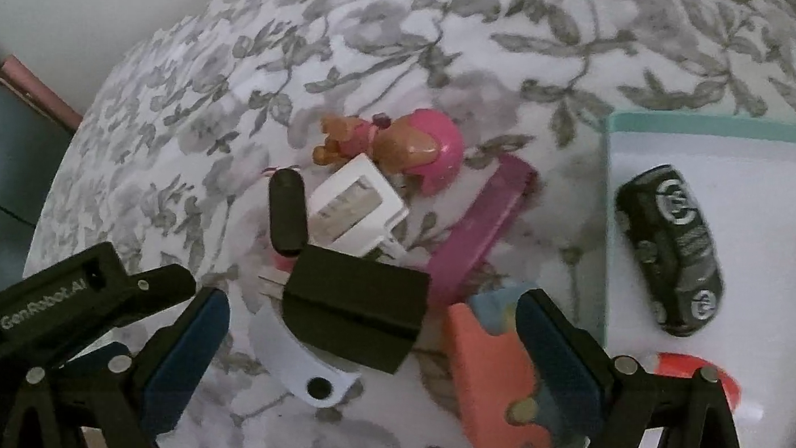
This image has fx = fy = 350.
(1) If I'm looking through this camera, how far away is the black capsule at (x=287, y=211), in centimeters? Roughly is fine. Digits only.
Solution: 15
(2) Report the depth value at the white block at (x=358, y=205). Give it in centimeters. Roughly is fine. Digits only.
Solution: 16
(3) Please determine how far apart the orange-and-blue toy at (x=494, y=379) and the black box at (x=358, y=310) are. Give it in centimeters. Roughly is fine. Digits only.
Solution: 6
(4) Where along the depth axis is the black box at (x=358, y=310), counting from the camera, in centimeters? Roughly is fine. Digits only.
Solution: 11
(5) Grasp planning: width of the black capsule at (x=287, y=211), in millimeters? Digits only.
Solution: 17
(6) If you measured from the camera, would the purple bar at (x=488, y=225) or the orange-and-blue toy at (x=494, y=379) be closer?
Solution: orange-and-blue toy
